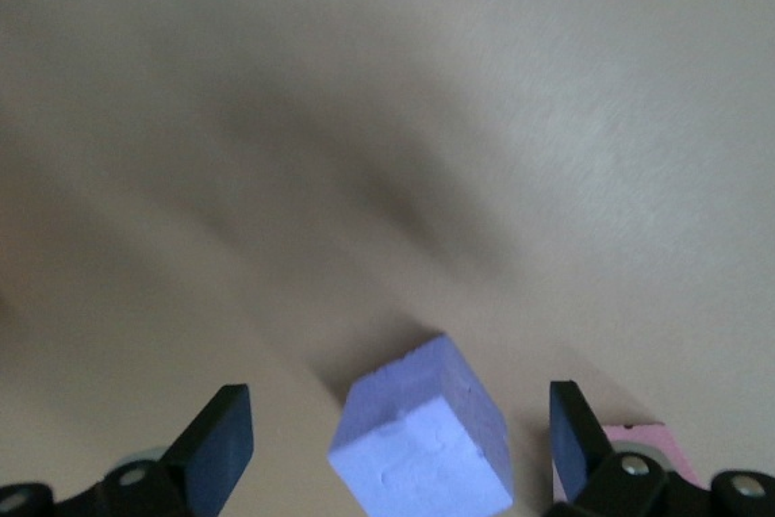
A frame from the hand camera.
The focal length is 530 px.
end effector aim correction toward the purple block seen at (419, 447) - Right by 0.5 cm, down by 4.5 cm.
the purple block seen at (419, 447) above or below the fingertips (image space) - Below.
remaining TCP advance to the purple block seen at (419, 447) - 4.1 cm.
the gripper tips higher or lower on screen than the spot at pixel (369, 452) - Higher.
